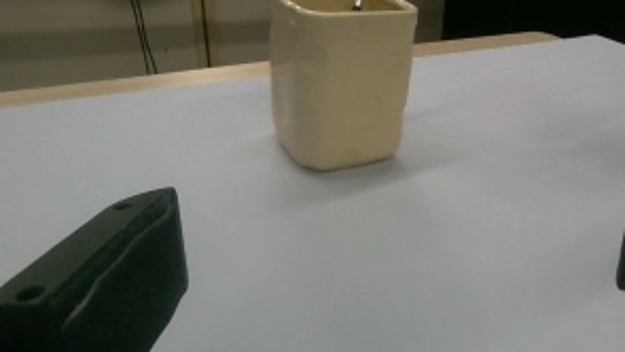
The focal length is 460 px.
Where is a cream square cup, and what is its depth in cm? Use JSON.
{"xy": [337, 47], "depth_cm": 26.8}
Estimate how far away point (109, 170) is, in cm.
30.7
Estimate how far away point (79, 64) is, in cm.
130.8
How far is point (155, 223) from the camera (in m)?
0.079
